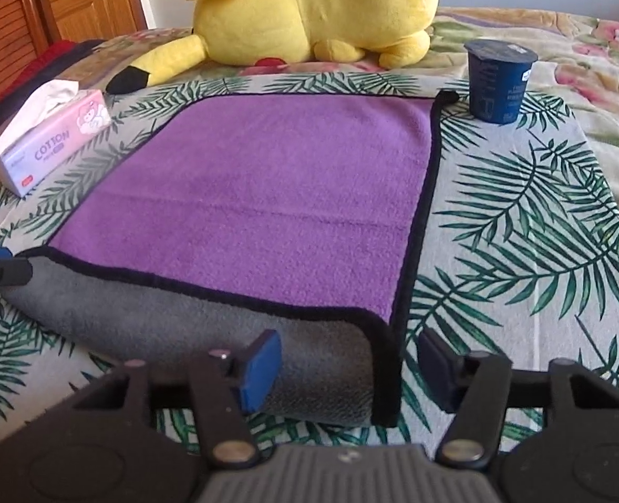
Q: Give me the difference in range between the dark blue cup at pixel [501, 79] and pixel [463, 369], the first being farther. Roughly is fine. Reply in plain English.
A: About 190 mm further away.
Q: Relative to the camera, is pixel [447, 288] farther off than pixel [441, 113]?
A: no
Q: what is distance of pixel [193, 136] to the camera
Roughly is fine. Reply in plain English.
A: 354 mm or so.
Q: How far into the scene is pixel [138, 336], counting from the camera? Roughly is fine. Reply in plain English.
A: Somewhere near 185 mm.
